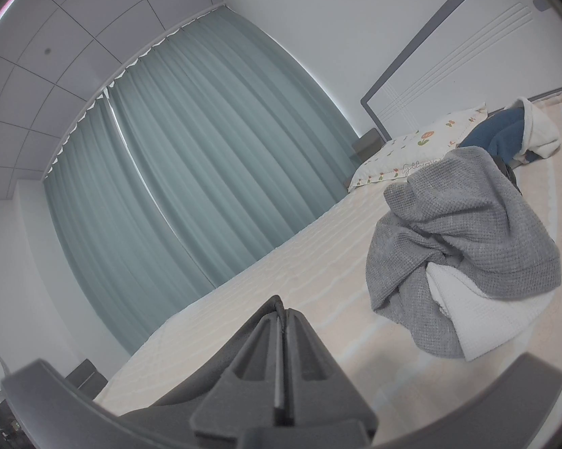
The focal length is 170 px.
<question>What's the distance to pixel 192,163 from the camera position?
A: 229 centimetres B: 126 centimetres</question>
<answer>B</answer>
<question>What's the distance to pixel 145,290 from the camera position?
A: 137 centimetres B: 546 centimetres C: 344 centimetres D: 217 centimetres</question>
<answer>A</answer>
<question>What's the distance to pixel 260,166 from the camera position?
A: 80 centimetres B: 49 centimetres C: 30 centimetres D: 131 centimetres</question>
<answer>D</answer>
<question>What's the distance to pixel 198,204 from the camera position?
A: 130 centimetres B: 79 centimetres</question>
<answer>A</answer>
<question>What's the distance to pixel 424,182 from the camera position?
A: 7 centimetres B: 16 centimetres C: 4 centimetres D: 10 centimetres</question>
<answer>B</answer>
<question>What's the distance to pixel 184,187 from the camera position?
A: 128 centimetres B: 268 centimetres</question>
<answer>A</answer>
